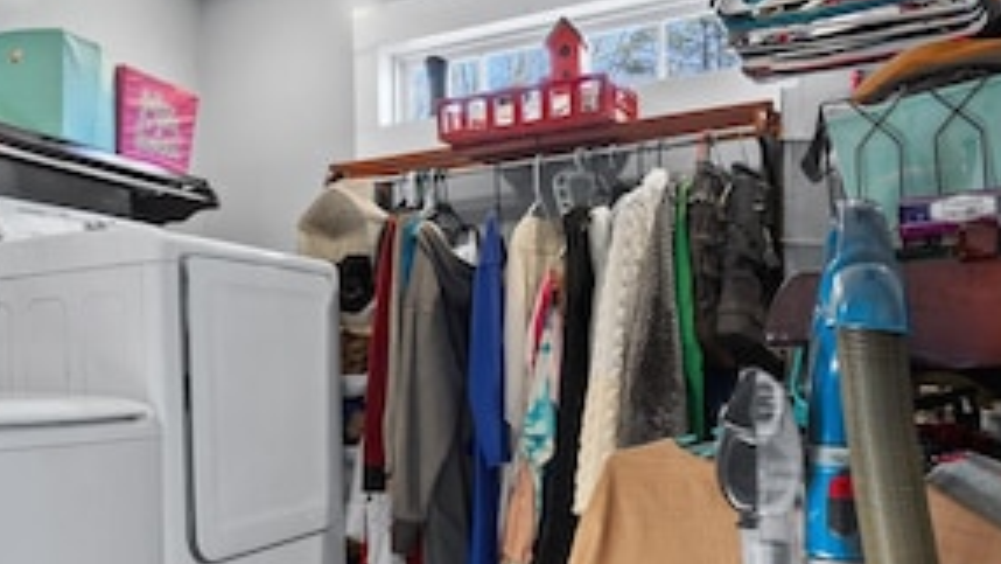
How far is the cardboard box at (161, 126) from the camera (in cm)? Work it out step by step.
Edges: (117, 65), (191, 173)
Actual size ≈ 40.4 cm
Size in the image = √((191 − 117)² + (173 − 65)²) = 131 px
Focal length ≈ 830 px
Depth = focal length × actual size ÷ size in the image = 830 × 40.4 ÷ 131 = 256.0 cm
